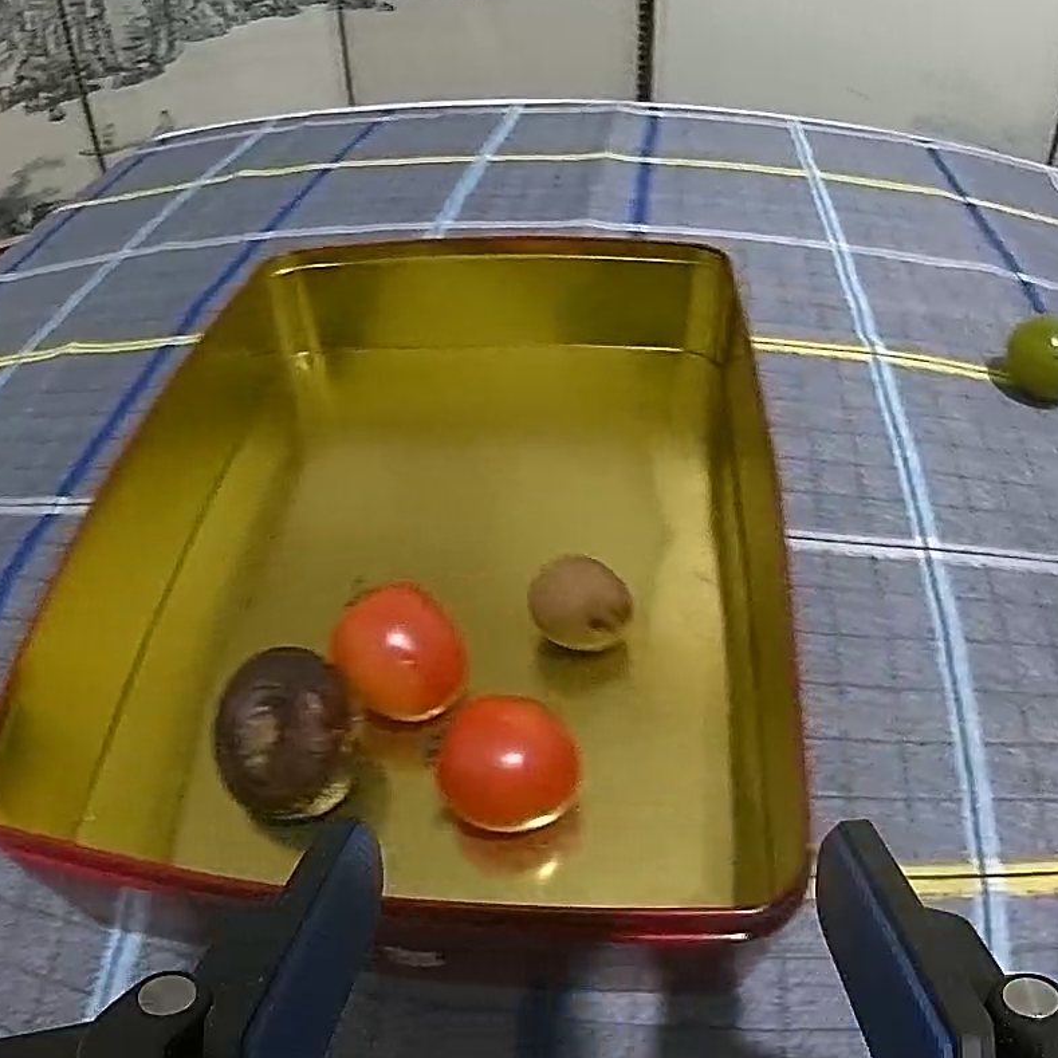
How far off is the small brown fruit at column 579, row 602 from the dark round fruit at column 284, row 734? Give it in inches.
3.2 inches
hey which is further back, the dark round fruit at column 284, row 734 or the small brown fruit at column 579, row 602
The small brown fruit
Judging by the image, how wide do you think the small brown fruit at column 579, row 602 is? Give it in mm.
28 millimeters
